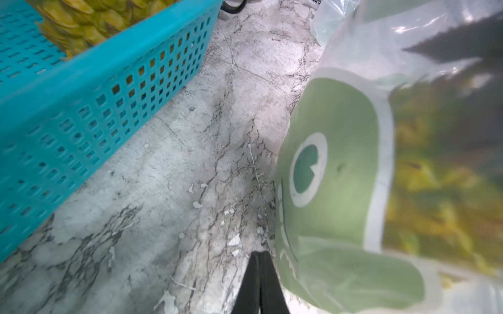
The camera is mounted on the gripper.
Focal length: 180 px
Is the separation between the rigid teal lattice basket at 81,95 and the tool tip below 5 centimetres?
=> no
